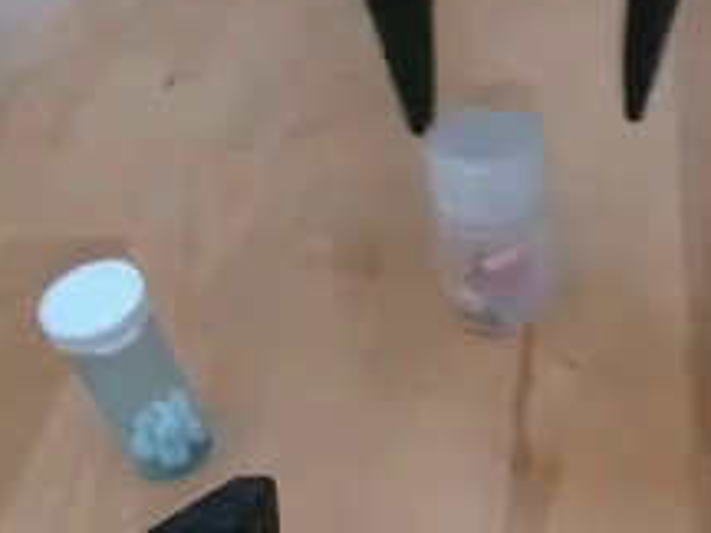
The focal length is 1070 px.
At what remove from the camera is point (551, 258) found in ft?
1.022

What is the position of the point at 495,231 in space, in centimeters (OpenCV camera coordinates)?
(3.8, -0.9, 28.8)

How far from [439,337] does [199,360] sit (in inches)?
2.89

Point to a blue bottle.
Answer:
(126, 370)

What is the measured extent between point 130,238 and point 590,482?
7.38 inches

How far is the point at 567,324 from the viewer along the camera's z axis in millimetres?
306

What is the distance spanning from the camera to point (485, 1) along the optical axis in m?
0.442

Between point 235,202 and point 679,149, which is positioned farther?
point 235,202

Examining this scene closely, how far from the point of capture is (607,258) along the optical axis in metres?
0.321

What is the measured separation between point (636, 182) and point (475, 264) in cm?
8.0

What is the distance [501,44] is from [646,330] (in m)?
0.159

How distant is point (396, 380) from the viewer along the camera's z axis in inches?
11.99

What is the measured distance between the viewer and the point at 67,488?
0.986ft

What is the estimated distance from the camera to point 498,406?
0.290m

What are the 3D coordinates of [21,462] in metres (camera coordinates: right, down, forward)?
(-0.095, 0.057, 0.311)

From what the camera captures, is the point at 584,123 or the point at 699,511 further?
the point at 584,123

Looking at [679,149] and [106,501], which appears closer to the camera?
[106,501]

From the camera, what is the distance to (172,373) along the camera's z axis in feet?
0.915
